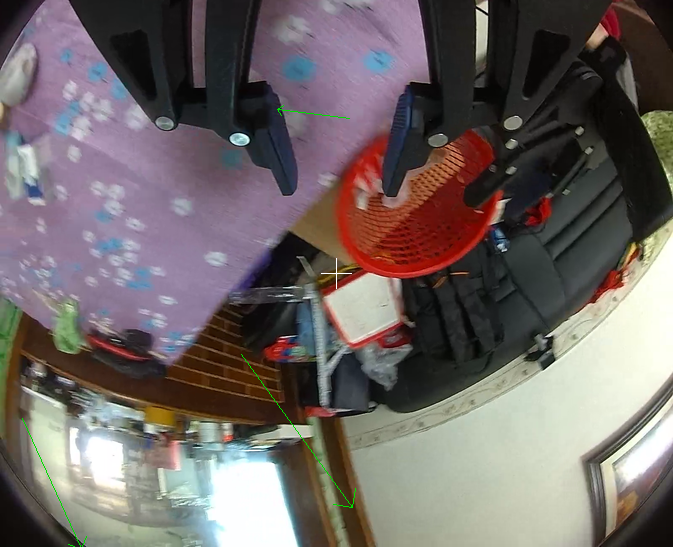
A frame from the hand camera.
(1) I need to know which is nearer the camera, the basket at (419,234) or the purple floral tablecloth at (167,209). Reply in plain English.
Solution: For the basket at (419,234) versus the purple floral tablecloth at (167,209), closer to the camera is the purple floral tablecloth.
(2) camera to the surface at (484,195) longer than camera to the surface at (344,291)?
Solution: No.
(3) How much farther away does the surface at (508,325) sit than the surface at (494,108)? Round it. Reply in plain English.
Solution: The difference in camera distance, the surface at (508,325) minus the surface at (494,108), is 32 in.
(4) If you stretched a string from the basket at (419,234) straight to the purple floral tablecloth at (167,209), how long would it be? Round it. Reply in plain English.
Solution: distance from the basket at (419,234) to the purple floral tablecloth at (167,209) is roughly 13 in
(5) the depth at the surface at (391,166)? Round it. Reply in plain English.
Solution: Measured from the camera, the surface at (391,166) is 4 in away.
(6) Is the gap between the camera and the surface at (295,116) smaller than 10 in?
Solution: Yes.
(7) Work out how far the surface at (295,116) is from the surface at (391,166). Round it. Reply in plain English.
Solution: The surface at (295,116) and the surface at (391,166) sit about 6 in from each other.
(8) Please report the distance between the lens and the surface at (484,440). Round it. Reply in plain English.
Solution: The surface at (484,440) has a depth from the camera of 34 in.
